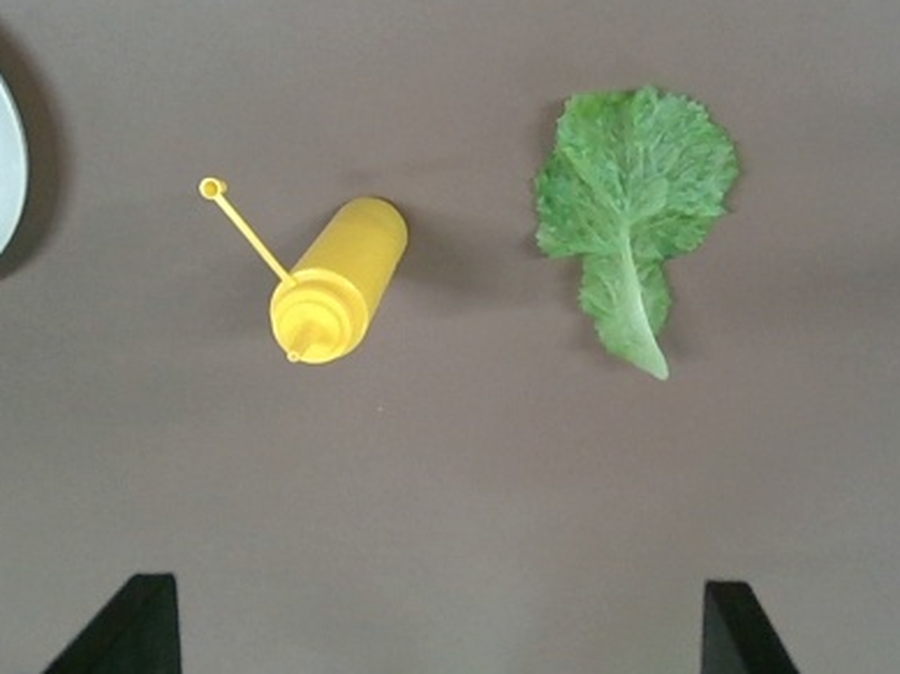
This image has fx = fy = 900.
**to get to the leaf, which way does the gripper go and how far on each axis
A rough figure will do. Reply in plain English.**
To bring the fingertips to the leaf, the gripper must move 9 cm right, 7 cm up and 37 cm forward.

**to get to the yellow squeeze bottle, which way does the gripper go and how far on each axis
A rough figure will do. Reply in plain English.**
To bring the fingertips to the yellow squeeze bottle, the gripper must move 7 cm left, 2 cm up and 25 cm forward.

